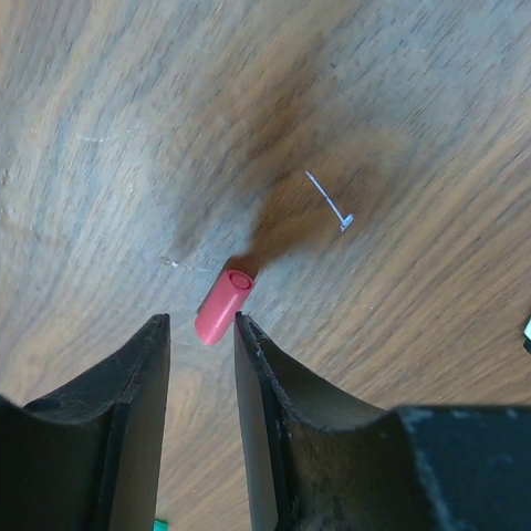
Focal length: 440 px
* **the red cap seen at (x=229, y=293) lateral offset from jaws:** 1 cm to the right
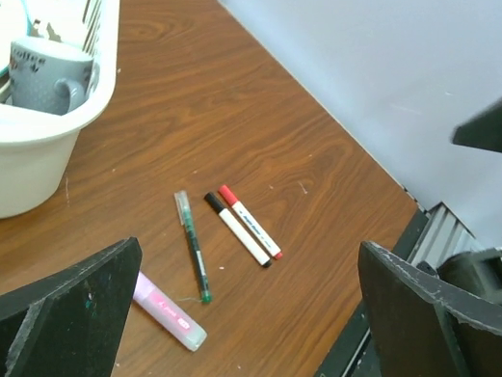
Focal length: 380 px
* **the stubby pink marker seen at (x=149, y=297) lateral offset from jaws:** 11 cm to the left
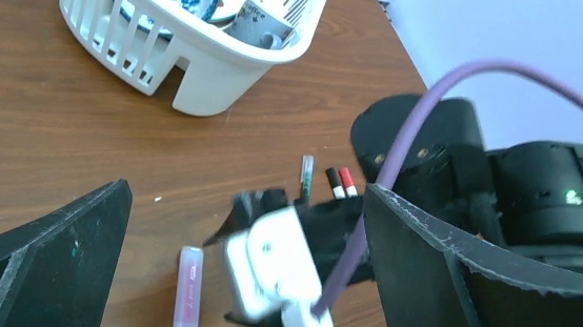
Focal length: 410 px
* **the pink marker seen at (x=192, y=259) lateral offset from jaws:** 7 cm to the left
